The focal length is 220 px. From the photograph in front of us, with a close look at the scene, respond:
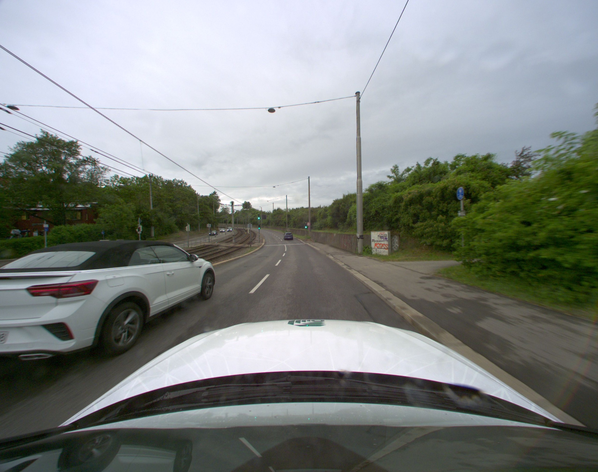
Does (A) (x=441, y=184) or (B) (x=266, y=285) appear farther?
(A) (x=441, y=184)

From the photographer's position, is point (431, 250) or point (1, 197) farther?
point (1, 197)

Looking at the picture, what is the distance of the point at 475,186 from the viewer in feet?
37.1

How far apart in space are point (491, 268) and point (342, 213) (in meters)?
20.4

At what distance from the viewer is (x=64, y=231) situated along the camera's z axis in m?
29.5

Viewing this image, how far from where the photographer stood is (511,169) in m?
13.0

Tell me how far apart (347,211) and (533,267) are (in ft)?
67.0

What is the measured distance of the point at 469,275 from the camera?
248 inches

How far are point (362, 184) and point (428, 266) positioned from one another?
8.30 m

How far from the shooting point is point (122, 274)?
3.10 metres

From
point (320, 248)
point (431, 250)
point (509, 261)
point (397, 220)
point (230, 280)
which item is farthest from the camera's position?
point (320, 248)

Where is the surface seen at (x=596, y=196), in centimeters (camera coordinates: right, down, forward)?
(593, -77, 453)

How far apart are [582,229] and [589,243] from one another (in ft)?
2.28

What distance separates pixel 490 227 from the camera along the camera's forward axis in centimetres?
525

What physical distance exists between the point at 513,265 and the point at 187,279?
7.80 metres

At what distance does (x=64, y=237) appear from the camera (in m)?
28.8

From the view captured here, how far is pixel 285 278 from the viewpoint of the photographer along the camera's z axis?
8086 millimetres

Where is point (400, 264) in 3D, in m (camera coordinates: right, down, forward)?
(4.17, 1.25, 9.60)

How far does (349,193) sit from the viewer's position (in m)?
27.1

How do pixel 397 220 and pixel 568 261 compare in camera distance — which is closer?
pixel 568 261

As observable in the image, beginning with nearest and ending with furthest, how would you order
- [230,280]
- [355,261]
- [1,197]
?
[230,280]
[355,261]
[1,197]

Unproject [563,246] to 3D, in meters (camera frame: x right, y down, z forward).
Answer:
(4.87, 0.22, 4.18)

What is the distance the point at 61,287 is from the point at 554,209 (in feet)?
27.5
